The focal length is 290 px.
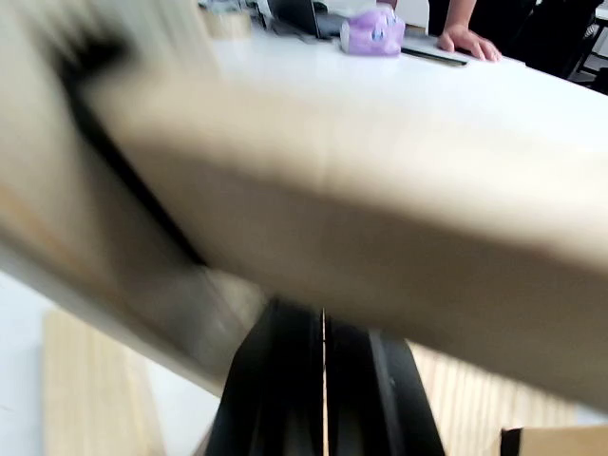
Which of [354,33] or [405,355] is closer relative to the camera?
[405,355]

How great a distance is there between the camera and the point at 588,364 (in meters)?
0.051

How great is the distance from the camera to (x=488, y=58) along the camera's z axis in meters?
0.663

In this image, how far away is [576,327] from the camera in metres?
0.042

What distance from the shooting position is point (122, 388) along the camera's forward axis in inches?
5.39

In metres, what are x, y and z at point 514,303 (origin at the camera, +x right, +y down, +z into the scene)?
(0.029, 0.008, 0.042)

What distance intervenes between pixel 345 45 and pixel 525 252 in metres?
0.736

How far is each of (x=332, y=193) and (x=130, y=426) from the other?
0.148 metres

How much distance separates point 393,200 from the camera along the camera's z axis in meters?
0.037

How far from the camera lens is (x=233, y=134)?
0.147 feet

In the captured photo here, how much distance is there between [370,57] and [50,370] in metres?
0.718

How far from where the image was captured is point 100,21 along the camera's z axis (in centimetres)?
4.3

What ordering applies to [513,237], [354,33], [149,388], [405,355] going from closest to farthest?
1. [513,237]
2. [405,355]
3. [149,388]
4. [354,33]

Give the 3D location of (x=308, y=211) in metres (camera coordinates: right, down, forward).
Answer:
(-0.001, -0.006, 0.046)

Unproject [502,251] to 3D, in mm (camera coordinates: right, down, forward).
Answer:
(23, 0, 36)

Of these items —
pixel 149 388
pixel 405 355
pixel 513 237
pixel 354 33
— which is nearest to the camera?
pixel 513 237

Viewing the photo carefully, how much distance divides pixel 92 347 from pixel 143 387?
0.038 m

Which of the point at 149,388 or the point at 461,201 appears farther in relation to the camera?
the point at 149,388

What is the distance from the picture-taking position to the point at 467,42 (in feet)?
2.228

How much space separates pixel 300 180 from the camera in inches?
1.72

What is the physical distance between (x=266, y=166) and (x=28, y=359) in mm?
180
